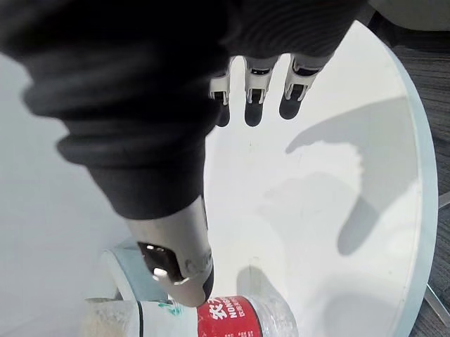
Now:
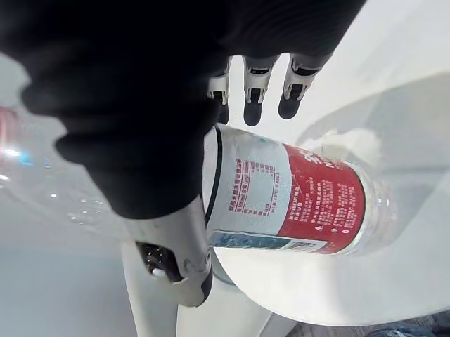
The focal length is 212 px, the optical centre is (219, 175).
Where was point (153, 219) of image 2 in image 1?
on the gripper
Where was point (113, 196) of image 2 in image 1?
on the gripper
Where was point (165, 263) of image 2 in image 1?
on the gripper
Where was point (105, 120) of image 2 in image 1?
on the gripper
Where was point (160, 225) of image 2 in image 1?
on the gripper
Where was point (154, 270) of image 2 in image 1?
on the gripper
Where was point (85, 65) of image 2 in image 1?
on the gripper
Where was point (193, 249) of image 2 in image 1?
on the gripper
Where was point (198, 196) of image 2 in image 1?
on the gripper
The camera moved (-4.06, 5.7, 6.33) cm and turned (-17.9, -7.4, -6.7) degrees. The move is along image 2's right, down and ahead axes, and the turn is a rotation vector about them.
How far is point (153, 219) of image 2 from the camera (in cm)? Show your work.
Same point in image 1: it moves with the camera, so can't triangulate
Depth by eye ≈ 6.1 cm
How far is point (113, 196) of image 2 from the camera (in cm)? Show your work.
Same point in image 1: it moves with the camera, so can't triangulate
Depth by eye ≈ 6.0 cm
